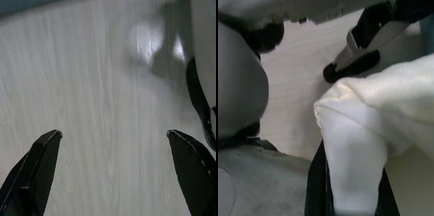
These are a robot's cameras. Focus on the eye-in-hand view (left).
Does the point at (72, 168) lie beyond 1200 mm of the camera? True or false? False.
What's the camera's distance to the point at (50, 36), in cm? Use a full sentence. In this image, the depth of the point at (50, 36) is roughly 41.7 cm.
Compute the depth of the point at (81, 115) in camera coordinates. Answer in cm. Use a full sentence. Measured from the camera, the point at (81, 115) is 47.7 cm away.
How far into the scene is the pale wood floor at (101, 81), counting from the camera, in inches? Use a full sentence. The z-distance from the camera to the pale wood floor at (101, 81) is 17.2 in.
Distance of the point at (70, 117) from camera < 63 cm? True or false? True.
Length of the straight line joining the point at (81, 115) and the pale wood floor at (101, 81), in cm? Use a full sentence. The straight-line distance between the point at (81, 115) and the pale wood floor at (101, 81) is 10.5 cm.
